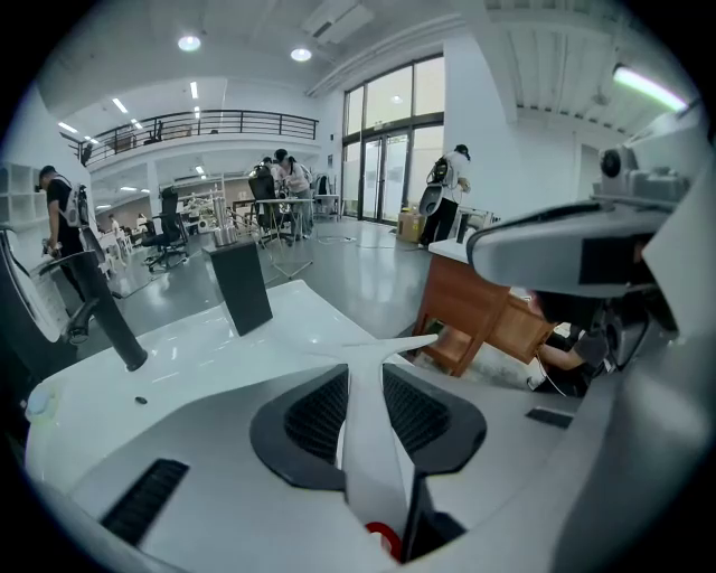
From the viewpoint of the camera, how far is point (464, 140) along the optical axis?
6.787 ft

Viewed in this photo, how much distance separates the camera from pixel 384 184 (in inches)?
149.36

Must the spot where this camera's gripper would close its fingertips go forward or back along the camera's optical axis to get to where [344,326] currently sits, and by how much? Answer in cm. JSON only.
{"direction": "forward", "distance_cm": 14.2}

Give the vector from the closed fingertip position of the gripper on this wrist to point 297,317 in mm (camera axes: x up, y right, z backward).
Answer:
(-2, -113, -149)

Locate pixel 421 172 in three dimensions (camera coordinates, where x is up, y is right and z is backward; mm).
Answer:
(2375, 1265, -3131)

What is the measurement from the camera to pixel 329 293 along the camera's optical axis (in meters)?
1.320

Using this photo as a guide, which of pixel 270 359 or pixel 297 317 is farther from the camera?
pixel 297 317

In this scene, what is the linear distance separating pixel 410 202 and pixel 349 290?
122.76 inches

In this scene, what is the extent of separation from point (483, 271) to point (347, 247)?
2342 millimetres

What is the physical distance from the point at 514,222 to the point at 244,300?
27.4cm

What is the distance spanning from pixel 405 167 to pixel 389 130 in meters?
1.062

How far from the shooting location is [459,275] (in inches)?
28.08

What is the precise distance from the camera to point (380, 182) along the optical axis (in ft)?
12.513

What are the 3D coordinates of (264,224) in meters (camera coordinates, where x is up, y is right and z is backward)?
(0.823, -1.360, -2.086)

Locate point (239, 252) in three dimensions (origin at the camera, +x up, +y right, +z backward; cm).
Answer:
(3.8, -14.9, -17.7)

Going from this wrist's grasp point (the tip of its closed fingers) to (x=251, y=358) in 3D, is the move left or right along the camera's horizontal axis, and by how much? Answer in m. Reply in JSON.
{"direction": "left", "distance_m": 0.149}

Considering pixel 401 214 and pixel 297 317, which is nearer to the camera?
pixel 297 317

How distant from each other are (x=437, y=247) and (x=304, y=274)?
1214mm

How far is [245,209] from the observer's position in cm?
296.6

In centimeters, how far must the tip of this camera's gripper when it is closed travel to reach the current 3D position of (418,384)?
3.8

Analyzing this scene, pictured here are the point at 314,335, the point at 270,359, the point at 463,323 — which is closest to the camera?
the point at 270,359

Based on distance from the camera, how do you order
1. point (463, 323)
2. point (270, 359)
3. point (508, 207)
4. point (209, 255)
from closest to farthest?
point (209, 255)
point (270, 359)
point (463, 323)
point (508, 207)

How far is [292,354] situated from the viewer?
197 mm

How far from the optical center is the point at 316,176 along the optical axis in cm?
449.1

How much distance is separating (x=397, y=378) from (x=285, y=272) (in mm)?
1649

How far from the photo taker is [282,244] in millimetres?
2356

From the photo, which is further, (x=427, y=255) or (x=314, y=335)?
(x=427, y=255)
